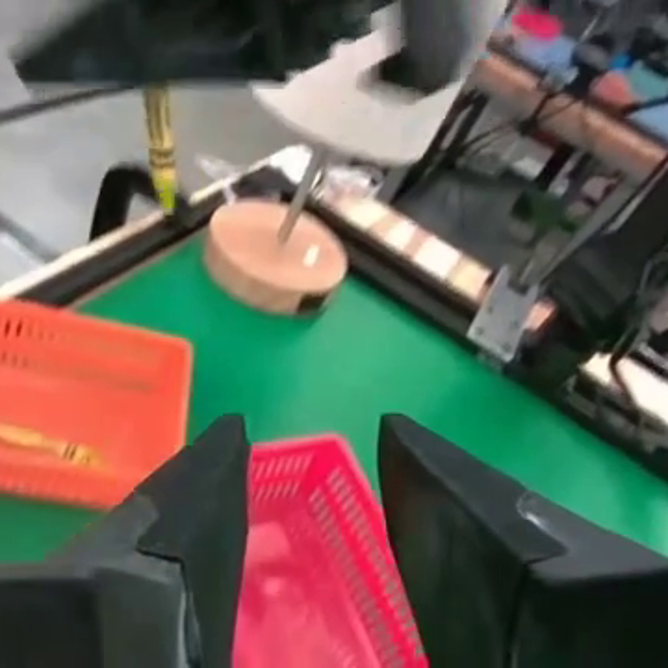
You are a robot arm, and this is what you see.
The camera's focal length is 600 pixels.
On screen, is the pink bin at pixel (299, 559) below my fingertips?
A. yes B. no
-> A. yes
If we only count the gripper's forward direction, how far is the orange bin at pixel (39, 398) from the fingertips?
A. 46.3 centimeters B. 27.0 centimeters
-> B. 27.0 centimeters
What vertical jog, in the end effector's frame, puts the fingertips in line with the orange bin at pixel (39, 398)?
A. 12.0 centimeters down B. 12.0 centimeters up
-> A. 12.0 centimeters down
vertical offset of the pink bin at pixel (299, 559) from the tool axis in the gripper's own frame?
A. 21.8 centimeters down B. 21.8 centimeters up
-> A. 21.8 centimeters down
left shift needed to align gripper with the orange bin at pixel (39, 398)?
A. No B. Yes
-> B. Yes
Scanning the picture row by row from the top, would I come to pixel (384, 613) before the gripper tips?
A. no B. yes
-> A. no
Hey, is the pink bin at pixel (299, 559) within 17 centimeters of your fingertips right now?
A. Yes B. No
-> B. No
